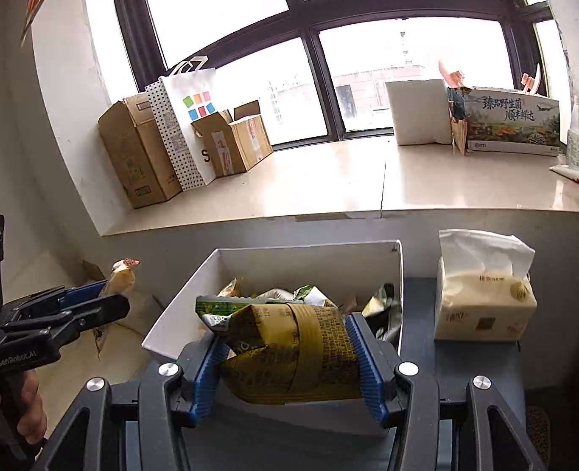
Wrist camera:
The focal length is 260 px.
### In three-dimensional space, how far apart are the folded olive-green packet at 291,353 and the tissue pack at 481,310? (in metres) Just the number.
0.272

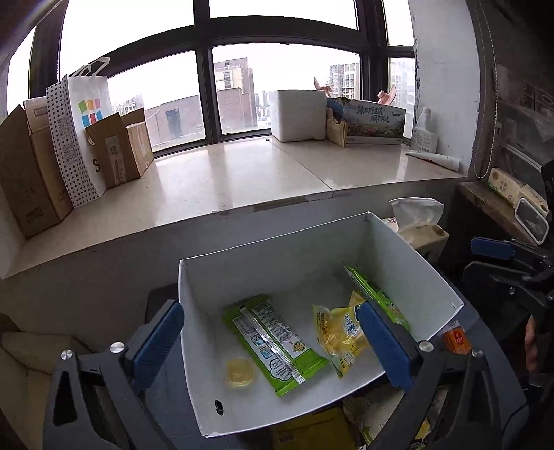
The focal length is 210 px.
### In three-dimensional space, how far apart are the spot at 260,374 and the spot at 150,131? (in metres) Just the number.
0.865

